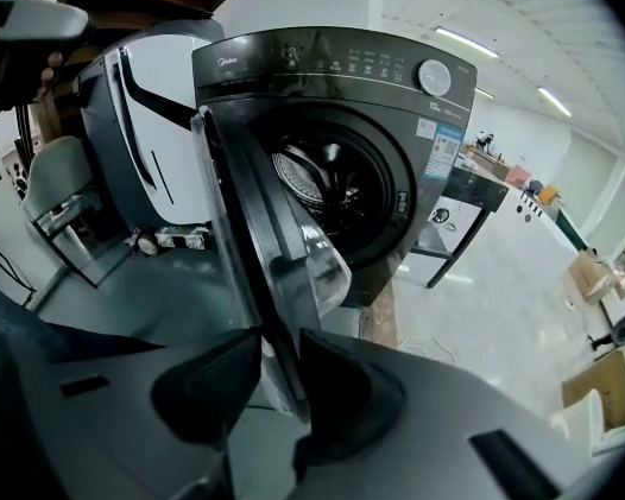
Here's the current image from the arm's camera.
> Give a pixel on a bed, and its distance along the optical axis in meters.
I can't tell, because I don't see any bed.
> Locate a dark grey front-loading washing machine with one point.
(383, 113)
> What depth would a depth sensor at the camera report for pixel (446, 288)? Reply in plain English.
Roughly 1.268m.
